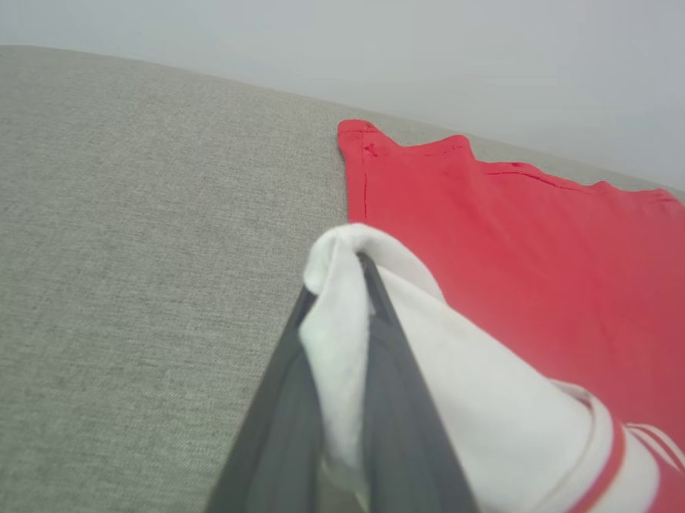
Between the pale wall seen at column 410, row 33 and point column 462, row 170, the one that comes first in depth is point column 462, row 170.
Between point column 637, row 119 and point column 379, row 303, the one that comes first in depth is point column 379, row 303.
Between point column 462, row 181 and point column 457, row 7, the one that comes first in depth is point column 462, row 181.
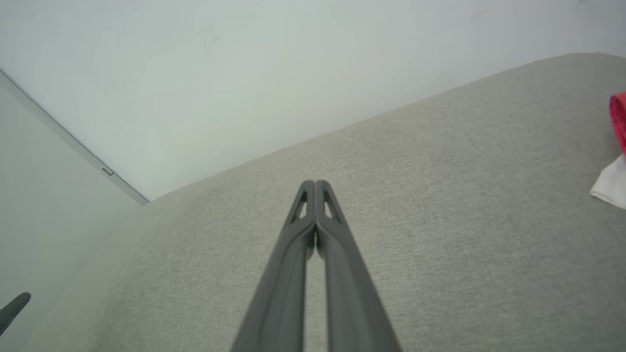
Between point column 468, row 214 and point column 223, row 117, the one that comes first in depth is point column 468, row 214.
Between point column 286, row 54 and point column 240, row 193, the one that comes first in depth is point column 240, row 193.
Between point column 436, row 334 and point column 119, row 55, the one that comes first in depth is point column 436, row 334.
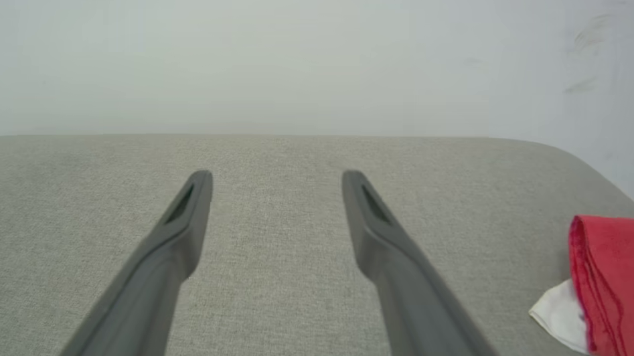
Between point column 345, row 297 and point column 77, row 138, the one that comes first in depth is point column 345, row 297.
Between point column 51, row 283 and point column 337, row 24, the one that comes first in depth is point column 51, row 283.
Between point column 446, row 27 and point column 124, row 190, the one that comes first in depth is point column 124, row 190.
